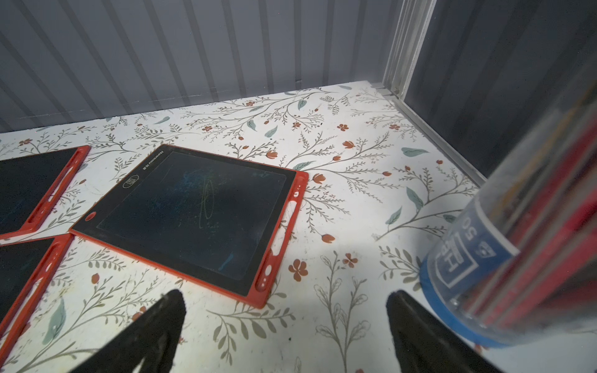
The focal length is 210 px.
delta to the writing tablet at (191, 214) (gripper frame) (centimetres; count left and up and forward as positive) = (11, -4, 12)
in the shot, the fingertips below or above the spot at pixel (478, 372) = above
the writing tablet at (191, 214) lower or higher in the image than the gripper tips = higher
